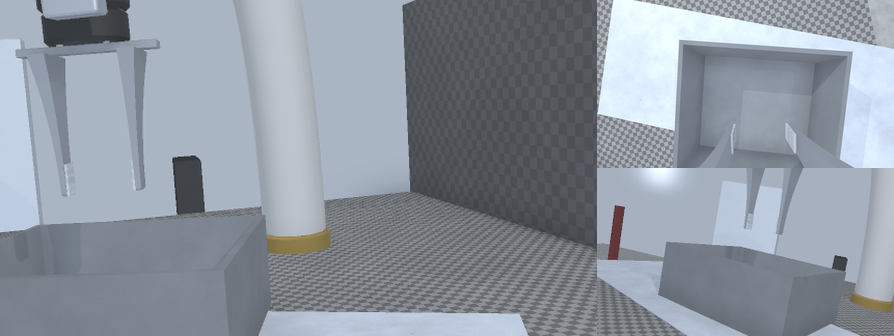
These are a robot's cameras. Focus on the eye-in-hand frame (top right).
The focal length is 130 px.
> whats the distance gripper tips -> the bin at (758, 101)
~120 millimetres
